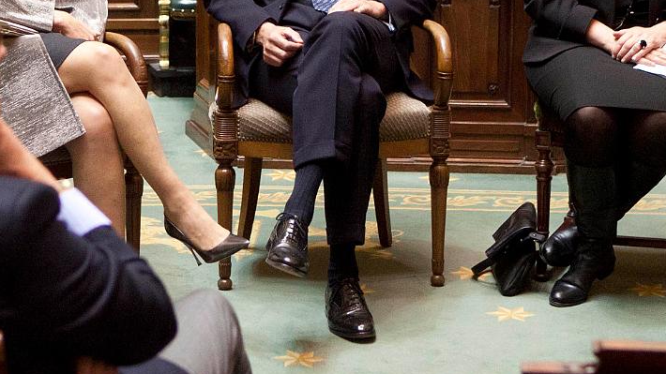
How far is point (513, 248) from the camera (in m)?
4.234
